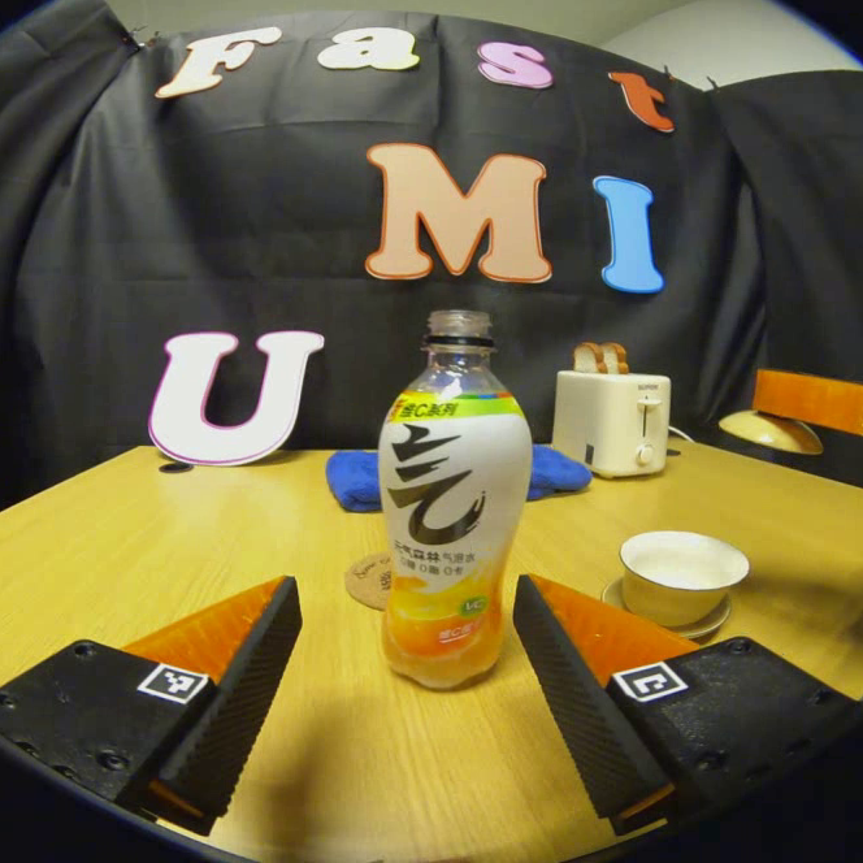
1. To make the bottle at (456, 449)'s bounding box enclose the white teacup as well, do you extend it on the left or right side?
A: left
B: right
B
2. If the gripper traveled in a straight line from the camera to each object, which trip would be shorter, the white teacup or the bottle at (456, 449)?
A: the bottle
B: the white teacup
A
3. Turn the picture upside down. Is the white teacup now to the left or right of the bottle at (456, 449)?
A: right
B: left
B
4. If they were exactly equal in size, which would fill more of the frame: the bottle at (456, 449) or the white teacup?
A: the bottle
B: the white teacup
A
